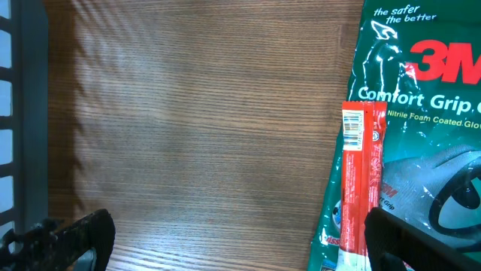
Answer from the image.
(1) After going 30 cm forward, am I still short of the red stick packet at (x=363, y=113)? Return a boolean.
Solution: false
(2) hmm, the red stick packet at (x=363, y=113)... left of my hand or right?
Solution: Going by the photo, right.
